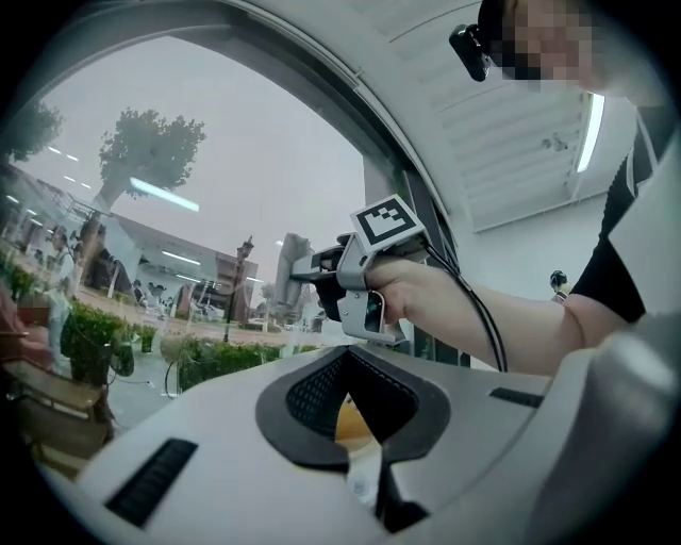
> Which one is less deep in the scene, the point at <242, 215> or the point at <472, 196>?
The point at <242, 215>
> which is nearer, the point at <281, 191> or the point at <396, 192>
The point at <281, 191>
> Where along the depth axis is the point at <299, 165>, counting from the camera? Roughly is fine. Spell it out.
Six hundred twenty-six millimetres
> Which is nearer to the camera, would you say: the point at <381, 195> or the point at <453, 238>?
The point at <381, 195>
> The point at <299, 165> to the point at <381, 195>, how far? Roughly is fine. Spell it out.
Six hundred twenty-four millimetres
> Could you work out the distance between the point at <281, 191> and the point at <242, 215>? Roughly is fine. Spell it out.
One hundred eighty-eight millimetres
